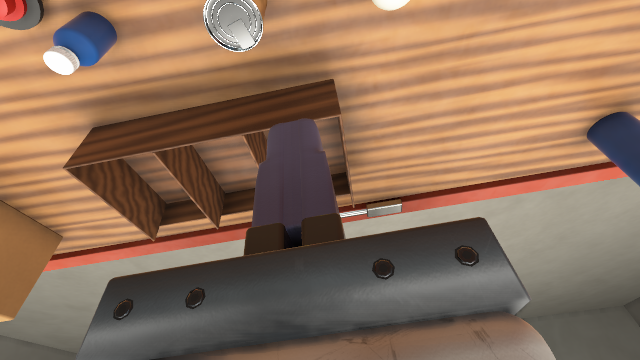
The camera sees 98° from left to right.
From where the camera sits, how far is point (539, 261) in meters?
2.99

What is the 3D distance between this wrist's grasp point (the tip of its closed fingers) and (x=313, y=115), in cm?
19.8

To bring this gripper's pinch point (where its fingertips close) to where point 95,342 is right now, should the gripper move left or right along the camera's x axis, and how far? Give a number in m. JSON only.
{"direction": "left", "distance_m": 0.041}

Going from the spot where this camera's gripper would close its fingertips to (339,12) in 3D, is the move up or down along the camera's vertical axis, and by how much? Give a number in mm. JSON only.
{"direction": "up", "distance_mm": 171}

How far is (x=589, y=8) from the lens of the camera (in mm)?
326

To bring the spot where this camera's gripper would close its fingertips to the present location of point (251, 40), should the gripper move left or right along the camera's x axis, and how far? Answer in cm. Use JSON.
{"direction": "left", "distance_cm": 5.3}

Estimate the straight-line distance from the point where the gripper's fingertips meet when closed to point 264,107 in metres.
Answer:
0.24

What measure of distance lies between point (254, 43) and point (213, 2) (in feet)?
0.14

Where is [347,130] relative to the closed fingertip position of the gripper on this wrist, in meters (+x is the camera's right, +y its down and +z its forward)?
(0.051, -0.063, 0.300)

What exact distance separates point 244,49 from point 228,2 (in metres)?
0.04

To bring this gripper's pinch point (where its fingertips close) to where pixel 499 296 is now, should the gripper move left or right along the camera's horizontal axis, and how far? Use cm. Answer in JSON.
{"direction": "right", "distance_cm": 4.3}

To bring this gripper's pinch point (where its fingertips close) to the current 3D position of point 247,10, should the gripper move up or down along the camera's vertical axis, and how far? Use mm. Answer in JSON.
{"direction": "up", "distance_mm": 130}

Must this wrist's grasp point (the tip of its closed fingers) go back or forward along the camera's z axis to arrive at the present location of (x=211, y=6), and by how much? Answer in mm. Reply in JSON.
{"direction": "forward", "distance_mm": 103}

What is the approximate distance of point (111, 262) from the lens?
2.32 meters

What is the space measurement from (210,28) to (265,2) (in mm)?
68

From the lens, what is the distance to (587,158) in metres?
0.52

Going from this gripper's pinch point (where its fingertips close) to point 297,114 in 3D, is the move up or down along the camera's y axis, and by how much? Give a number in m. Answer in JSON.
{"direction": "up", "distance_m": 0.063}

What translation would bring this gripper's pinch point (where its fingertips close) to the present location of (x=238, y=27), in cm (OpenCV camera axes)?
(-6.2, -12.0, 11.4)

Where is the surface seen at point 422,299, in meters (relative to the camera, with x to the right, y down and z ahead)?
(0.020, 0.024, 0.056)

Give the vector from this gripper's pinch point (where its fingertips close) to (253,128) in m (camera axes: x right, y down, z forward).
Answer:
(-0.067, -0.047, 0.193)
